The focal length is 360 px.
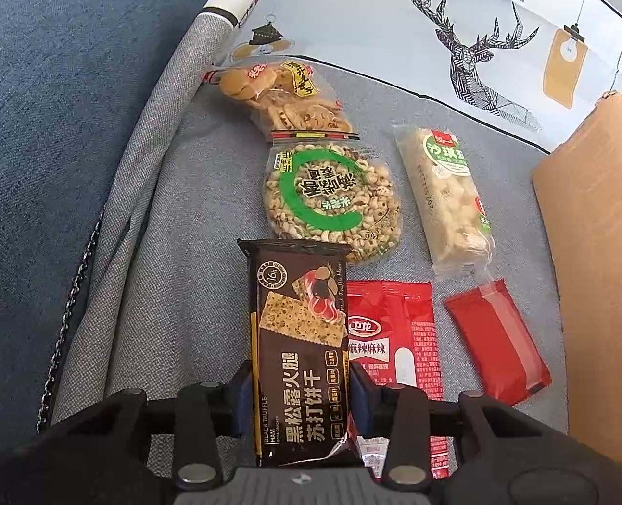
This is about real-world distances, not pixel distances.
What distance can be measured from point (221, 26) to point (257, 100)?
2.38 inches

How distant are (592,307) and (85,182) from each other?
314mm

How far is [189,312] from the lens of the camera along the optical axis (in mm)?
169

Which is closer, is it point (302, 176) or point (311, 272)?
point (311, 272)

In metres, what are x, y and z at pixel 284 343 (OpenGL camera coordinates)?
(-0.010, -0.035, -0.135)

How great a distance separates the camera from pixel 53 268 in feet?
0.381

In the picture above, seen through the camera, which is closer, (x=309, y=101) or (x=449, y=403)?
(x=449, y=403)

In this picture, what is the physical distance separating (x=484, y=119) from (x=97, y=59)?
33.9 cm

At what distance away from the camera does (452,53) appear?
0.361 m

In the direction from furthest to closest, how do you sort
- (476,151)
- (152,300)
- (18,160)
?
(476,151), (152,300), (18,160)

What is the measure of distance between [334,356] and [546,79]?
483mm

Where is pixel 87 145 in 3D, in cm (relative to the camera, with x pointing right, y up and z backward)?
(-9.4, 4.8, -12.5)

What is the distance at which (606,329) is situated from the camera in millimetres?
176

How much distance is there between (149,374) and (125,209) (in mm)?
82

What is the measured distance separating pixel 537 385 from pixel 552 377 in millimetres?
33

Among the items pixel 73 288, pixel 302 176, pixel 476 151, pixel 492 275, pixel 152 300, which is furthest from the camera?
pixel 476 151

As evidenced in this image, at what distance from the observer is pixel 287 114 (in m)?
0.215

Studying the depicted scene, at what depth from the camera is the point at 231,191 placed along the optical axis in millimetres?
221

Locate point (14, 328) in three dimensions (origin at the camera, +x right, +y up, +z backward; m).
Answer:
(-0.103, -0.024, -0.090)

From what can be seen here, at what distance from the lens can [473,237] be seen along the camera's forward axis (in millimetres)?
207

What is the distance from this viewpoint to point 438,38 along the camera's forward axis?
0.357 meters

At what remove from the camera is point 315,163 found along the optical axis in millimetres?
209

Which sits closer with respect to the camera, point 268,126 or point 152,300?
point 152,300
